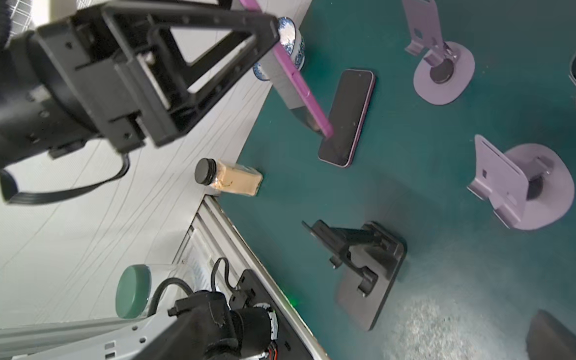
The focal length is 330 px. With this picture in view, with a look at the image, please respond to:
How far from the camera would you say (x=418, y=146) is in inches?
16.56

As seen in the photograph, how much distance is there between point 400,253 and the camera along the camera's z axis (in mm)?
405

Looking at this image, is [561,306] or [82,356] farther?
[82,356]

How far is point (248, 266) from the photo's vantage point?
2.075 feet

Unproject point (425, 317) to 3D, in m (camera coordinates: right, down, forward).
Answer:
(0.162, 0.149, 0.377)

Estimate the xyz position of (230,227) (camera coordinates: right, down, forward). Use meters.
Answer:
(-0.102, 0.083, 0.701)

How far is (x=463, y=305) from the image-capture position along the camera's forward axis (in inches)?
13.61

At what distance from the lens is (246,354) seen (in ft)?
1.691

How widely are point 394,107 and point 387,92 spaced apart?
0.031 metres

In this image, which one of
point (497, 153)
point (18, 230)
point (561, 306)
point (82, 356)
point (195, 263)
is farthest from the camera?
point (195, 263)

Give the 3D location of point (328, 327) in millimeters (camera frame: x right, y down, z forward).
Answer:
(62, 189, 480)

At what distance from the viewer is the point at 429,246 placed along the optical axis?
38.7cm

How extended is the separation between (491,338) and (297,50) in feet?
1.621

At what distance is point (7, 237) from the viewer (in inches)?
26.11

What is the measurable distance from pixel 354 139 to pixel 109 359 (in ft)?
1.247

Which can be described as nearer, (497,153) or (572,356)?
(572,356)

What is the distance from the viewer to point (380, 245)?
1.354ft

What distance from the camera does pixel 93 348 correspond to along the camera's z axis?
1.418 feet

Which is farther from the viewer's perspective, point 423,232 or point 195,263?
point 195,263

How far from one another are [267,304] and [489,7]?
523 mm

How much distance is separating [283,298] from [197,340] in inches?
18.31

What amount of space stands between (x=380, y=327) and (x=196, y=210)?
0.507 m

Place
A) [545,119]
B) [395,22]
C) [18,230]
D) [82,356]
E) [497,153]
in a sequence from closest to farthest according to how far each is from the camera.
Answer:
1. [497,153]
2. [545,119]
3. [82,356]
4. [395,22]
5. [18,230]
